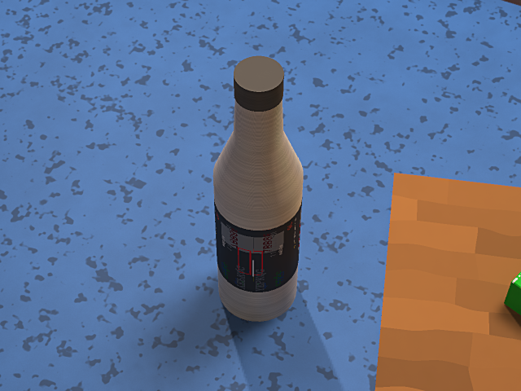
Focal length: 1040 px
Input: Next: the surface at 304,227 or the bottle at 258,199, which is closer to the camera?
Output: bottle at 258,199
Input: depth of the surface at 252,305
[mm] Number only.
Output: 762
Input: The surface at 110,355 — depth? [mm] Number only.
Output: 761
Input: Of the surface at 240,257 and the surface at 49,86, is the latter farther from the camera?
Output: Yep
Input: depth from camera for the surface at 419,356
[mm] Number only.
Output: 761
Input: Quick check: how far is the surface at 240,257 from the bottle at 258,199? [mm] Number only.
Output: 66
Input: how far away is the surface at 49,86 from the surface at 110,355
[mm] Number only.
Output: 284
